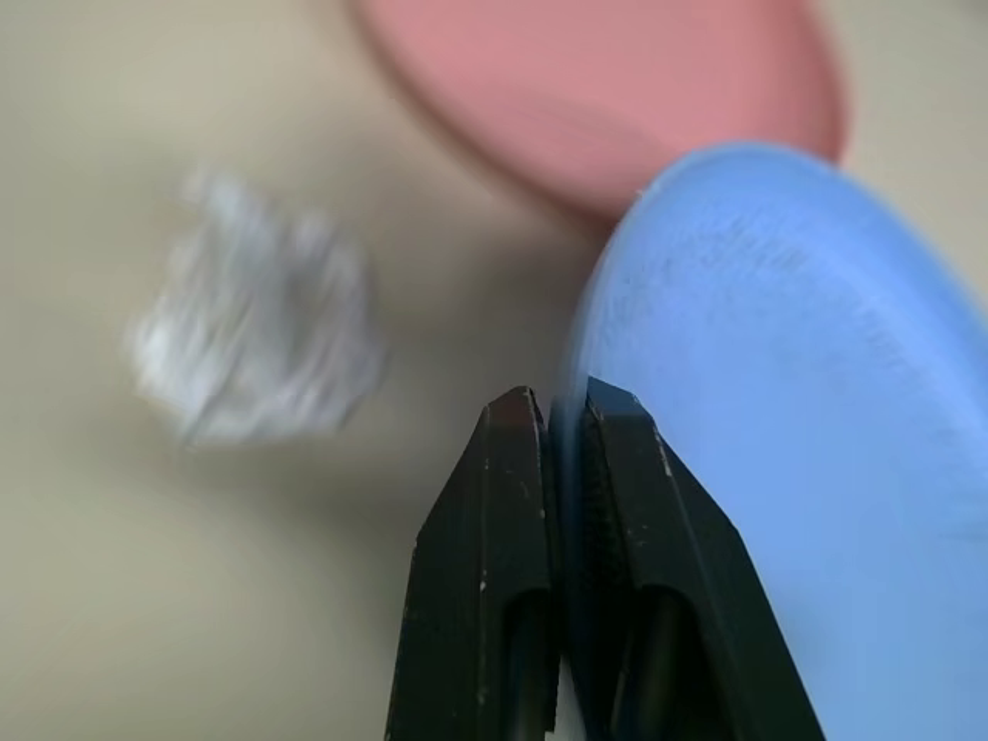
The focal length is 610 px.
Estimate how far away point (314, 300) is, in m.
0.149
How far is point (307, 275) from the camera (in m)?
0.151
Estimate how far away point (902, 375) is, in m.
0.179
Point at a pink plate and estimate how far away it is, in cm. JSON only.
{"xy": [575, 127], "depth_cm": 19.8}
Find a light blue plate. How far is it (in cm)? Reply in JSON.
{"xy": [797, 343], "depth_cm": 16.1}
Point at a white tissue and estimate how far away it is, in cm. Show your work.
Location: (258, 346)
Edge pixels: (164, 292), (381, 374)
Size in pixels = sqrt((381 - 164)^2 + (374 - 292)^2) = 232 px
Real size ≈ 5.2 cm
Depth = focal length * real size / size in pixels = 610 * 5.2 / 232 = 13.7 cm
